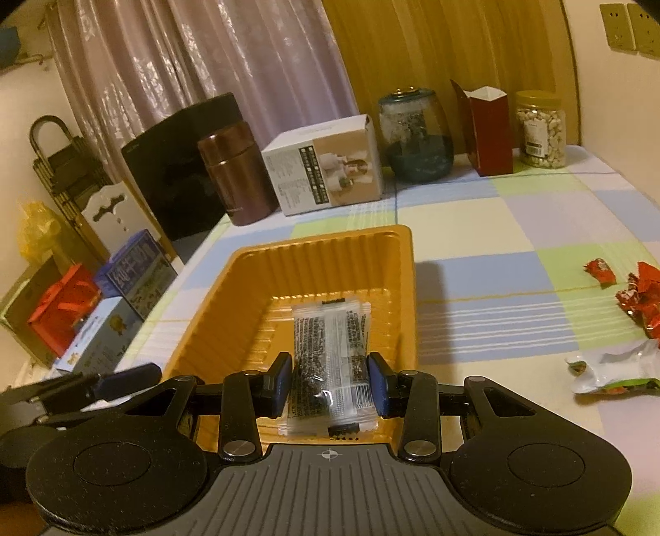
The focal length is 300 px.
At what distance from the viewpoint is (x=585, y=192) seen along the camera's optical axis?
353mm

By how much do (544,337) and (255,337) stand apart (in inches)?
11.81

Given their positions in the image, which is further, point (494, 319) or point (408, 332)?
point (494, 319)

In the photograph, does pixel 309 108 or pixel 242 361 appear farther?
pixel 309 108

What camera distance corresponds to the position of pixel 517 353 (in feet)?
0.738

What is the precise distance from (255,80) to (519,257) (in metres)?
1.468

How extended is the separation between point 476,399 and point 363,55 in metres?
0.626

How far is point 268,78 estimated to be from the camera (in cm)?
123.6

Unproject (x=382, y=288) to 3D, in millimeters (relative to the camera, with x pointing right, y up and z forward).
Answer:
(62, -3, 346)

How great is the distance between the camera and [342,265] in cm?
34.6

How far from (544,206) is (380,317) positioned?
30.5 cm

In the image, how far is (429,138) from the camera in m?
0.456

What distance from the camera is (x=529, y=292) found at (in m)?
0.266

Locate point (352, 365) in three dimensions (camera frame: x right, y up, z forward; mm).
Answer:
(11, -36, 135)

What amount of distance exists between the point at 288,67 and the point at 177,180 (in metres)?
0.865

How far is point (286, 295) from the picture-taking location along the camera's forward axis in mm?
382

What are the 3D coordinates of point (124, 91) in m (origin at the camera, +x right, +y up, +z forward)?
(-1.216, 1.161, 1.260)

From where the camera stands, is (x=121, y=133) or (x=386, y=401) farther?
(x=121, y=133)

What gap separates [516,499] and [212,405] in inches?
3.32

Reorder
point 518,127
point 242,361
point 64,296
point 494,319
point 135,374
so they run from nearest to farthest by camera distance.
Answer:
point 135,374 → point 494,319 → point 242,361 → point 518,127 → point 64,296

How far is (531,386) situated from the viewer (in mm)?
197

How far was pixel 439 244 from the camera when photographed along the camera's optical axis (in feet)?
1.229

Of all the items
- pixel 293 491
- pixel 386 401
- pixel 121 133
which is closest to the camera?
pixel 293 491
